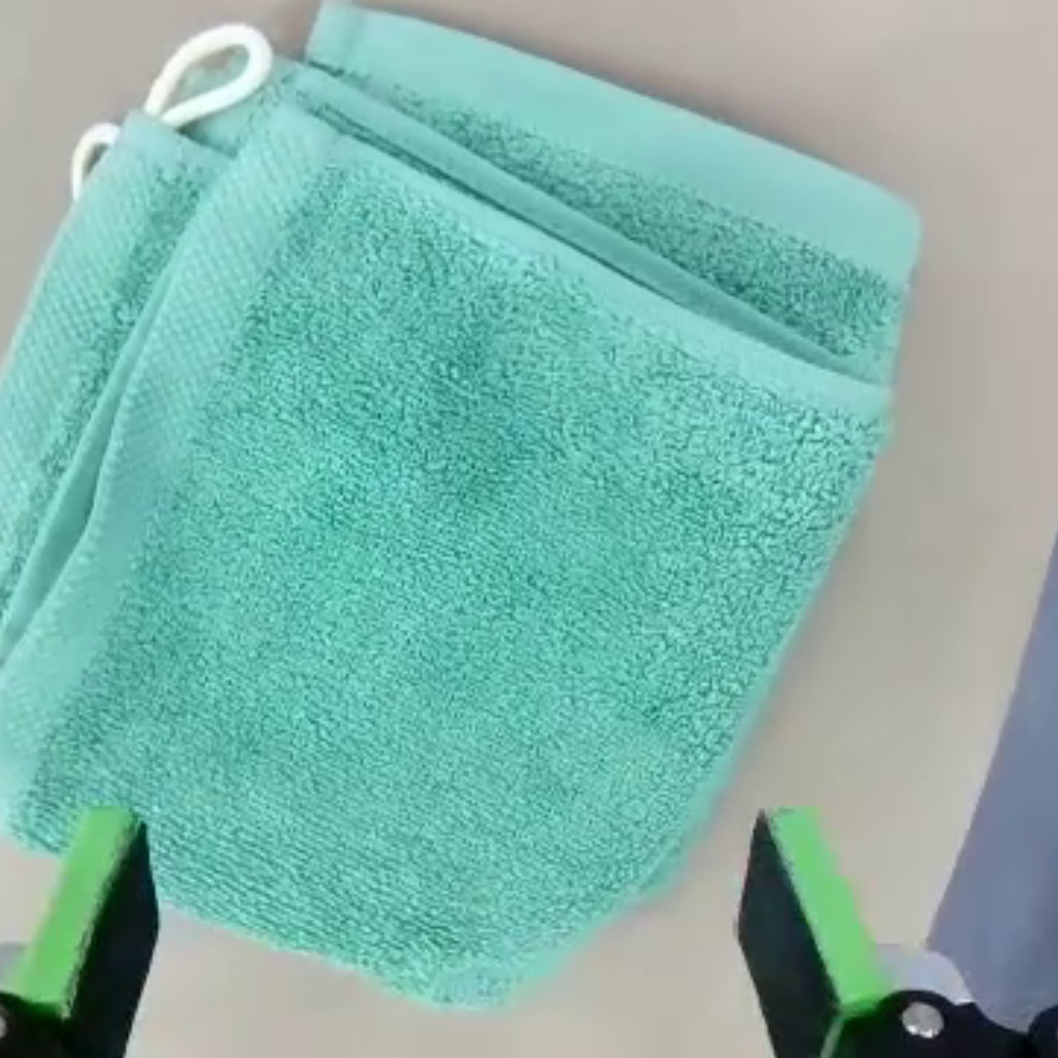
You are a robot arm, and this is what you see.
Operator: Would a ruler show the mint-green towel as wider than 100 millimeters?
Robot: Yes
